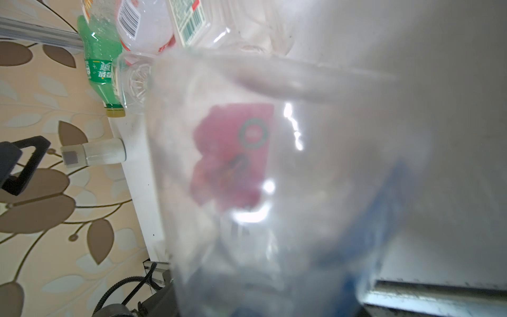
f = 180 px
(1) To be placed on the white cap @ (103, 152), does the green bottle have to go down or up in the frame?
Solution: Down.
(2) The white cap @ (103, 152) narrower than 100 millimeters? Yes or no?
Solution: Yes.
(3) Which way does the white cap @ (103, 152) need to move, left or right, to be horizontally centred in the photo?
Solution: Right.
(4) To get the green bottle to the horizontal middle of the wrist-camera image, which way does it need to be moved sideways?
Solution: Right.
